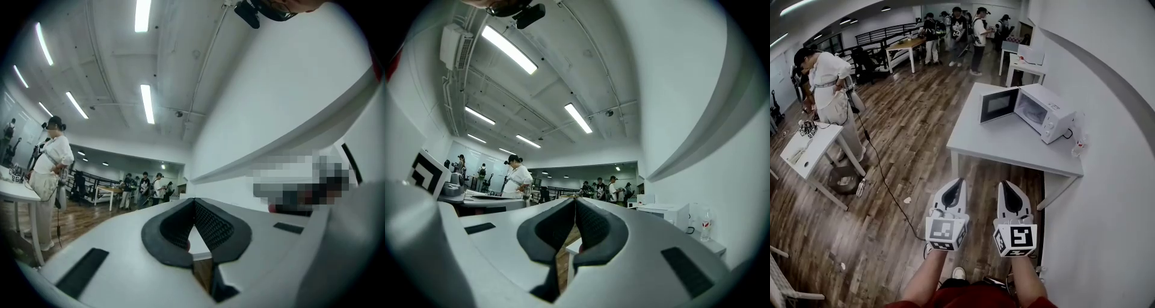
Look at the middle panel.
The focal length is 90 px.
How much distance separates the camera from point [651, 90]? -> Somewhere near 79.8 centimetres.
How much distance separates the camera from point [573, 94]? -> Somewhere near 212.0 centimetres.
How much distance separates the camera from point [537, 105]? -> Somewhere near 254.0 centimetres.
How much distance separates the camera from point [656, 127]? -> Somewhere near 102.6 centimetres.
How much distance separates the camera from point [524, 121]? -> Somewhere near 350.6 centimetres.
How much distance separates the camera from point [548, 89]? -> Somewhere near 202.3 centimetres.
